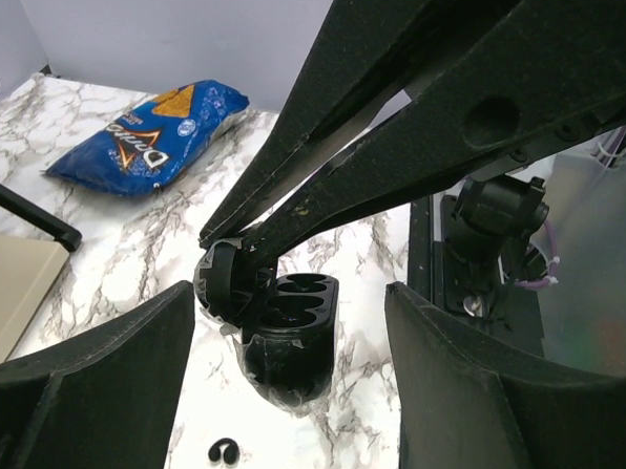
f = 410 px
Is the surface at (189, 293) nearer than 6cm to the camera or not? nope
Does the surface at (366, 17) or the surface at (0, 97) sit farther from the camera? surface at (0, 97)
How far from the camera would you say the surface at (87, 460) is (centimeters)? 7.7
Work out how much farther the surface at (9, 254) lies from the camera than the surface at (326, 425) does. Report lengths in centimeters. 6.0
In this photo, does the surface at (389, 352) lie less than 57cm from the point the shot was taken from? yep
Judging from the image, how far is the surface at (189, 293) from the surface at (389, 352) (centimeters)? 34.8
